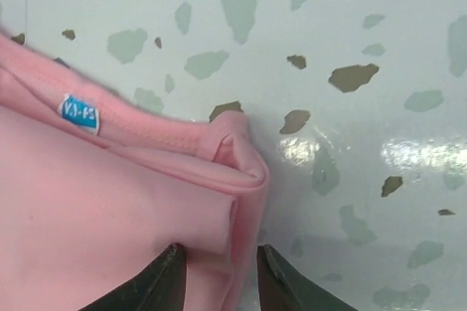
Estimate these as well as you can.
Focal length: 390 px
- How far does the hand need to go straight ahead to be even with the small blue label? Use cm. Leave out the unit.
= 8.1
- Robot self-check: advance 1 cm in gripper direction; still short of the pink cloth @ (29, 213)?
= yes
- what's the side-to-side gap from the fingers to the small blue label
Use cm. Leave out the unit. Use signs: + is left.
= 7.4
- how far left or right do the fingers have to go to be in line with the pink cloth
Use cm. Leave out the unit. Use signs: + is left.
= 8.3
